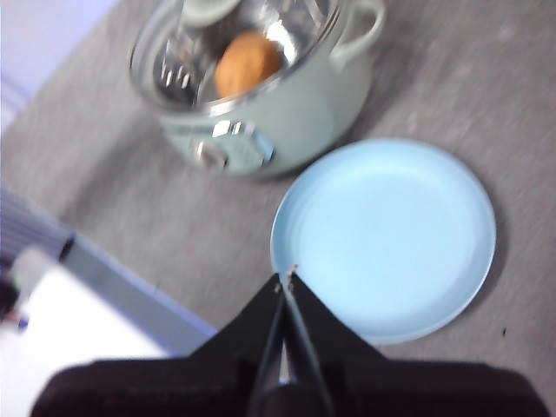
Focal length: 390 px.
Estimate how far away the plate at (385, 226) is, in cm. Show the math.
True size ≈ 19.6 cm
Edges: (306, 170), (473, 296)
Apparent size = √((473 − 306)² + (296 − 170)²) = 209 px
Distance from the camera = focal length × true size ÷ apparent size = 390 × 19.6 ÷ 209 = 36.6 cm
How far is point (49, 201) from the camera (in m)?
0.595
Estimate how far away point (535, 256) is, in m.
0.321
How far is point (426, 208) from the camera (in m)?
0.368
